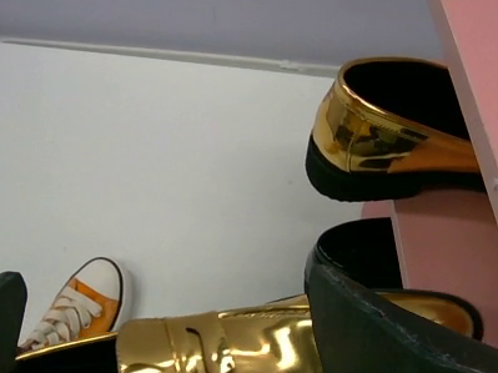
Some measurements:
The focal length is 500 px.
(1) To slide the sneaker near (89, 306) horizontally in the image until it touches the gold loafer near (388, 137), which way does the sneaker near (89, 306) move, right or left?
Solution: right
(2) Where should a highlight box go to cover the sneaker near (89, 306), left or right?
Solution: left
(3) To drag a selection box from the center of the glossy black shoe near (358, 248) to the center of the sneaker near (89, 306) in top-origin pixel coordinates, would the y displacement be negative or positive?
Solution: positive
